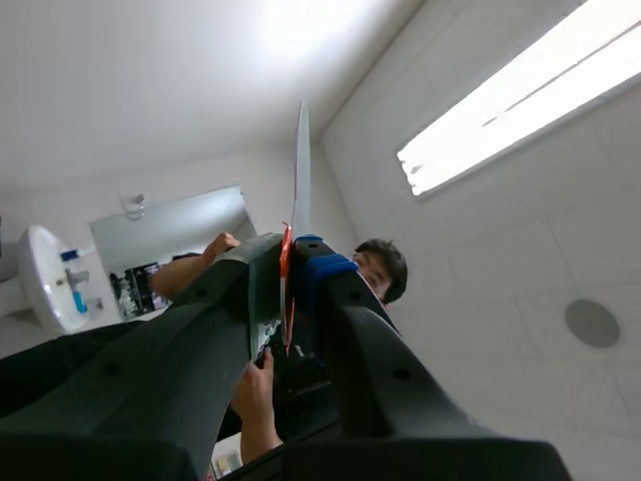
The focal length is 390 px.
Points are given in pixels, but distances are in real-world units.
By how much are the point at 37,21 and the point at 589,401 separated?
228.3 centimetres

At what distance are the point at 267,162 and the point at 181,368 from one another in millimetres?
2517

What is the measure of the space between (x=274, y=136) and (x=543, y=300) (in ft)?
5.675

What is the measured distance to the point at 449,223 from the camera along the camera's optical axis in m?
1.859

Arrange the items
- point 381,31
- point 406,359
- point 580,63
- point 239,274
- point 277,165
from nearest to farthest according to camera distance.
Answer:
point 406,359 < point 239,274 < point 580,63 < point 381,31 < point 277,165

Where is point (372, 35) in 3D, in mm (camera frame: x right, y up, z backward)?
(204, 913, -1753)

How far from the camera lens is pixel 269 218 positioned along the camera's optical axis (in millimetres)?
2467

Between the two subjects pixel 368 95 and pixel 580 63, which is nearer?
pixel 580 63

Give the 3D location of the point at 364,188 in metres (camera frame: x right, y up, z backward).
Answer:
(0.226, 0.299, -2.383)

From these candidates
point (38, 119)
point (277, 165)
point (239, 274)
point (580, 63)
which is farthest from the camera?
point (277, 165)

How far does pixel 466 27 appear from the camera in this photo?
1460 mm

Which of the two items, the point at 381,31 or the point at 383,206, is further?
the point at 383,206

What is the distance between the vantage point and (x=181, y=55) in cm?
147.1

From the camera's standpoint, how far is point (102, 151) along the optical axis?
6.277 ft

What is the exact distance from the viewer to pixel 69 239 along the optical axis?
207.6cm

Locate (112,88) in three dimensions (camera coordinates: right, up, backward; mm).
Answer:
(-835, 584, -1512)

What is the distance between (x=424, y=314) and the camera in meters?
2.244

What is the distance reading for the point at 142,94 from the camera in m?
1.611

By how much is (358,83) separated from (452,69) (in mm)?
670

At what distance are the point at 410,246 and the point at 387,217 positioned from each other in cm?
22.3

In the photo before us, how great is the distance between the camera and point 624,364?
134.5 centimetres

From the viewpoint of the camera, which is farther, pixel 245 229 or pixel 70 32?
pixel 245 229

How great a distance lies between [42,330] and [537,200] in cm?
225.3
